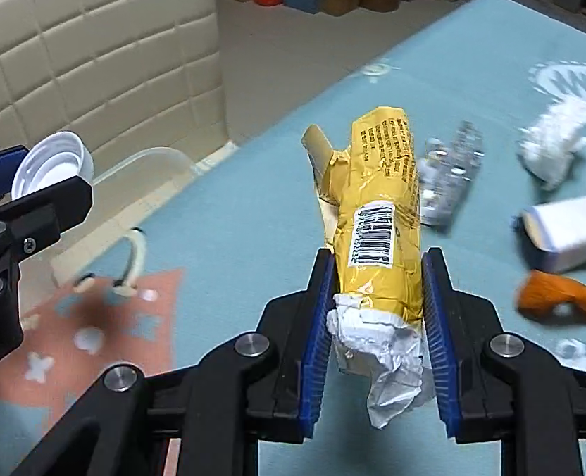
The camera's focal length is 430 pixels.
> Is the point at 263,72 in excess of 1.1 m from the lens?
yes
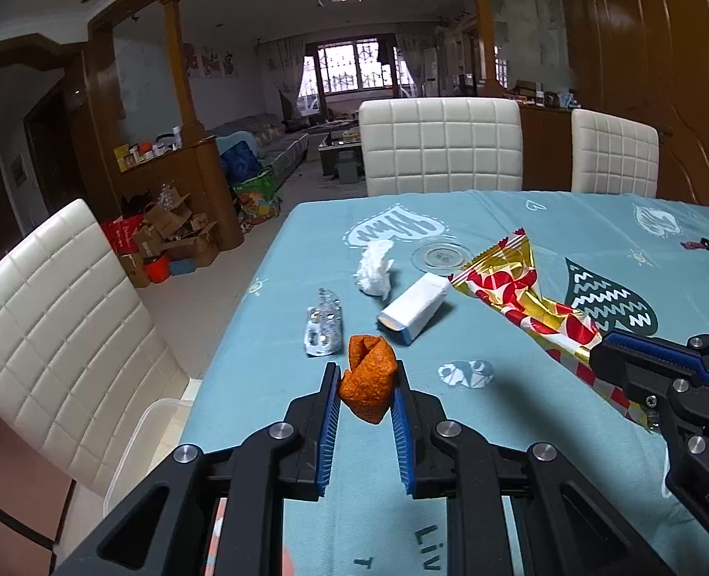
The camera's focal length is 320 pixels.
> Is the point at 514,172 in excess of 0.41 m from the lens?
yes
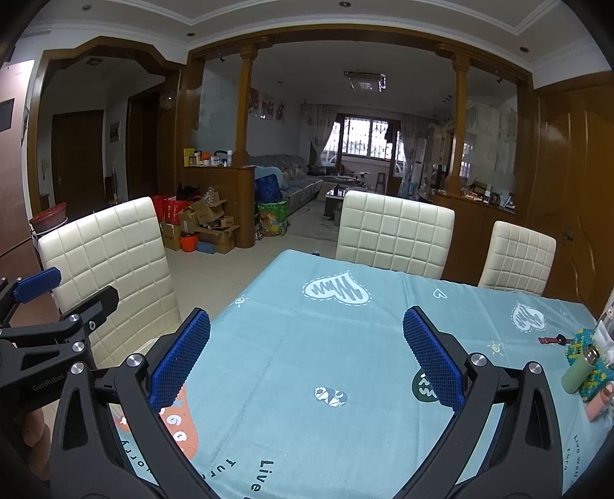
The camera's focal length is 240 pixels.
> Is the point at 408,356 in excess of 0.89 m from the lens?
no
